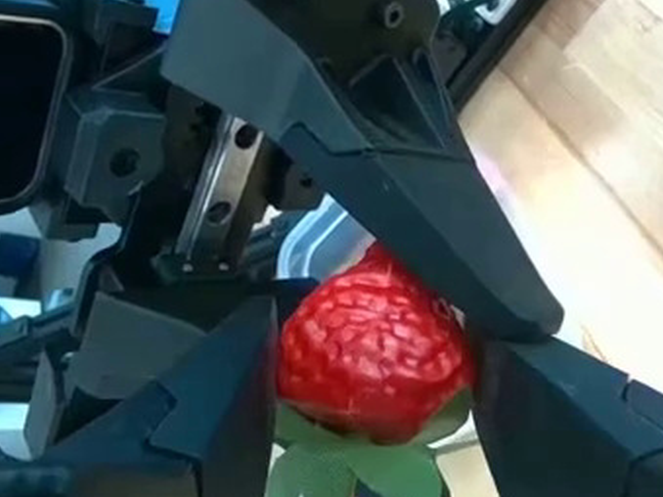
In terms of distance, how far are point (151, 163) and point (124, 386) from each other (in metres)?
0.05

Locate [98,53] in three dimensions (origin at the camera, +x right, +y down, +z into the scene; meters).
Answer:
(-0.048, -0.040, 0.128)

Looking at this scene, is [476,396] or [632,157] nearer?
[476,396]

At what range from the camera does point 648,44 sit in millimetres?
317

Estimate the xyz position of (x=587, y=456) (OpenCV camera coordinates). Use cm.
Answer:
(2.8, 2.2, 7.0)

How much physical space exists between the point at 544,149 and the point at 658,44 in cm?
7.8

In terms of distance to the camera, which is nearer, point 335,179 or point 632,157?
point 335,179

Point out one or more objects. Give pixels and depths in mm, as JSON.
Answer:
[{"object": "green leafy cap", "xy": [329, 478], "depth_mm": 100}]

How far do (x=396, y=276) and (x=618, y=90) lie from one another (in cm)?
28.2

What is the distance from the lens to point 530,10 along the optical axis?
0.37 metres

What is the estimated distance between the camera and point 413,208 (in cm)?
9.5

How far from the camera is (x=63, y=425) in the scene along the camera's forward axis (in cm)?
15.5

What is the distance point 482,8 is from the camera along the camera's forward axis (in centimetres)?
37.2

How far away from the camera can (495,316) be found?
0.297ft

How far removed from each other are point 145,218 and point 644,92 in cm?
27.3

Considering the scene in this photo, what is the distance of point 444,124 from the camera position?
0.11 metres

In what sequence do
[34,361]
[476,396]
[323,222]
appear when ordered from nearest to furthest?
1. [476,396]
2. [323,222]
3. [34,361]

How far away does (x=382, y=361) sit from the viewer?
88 mm
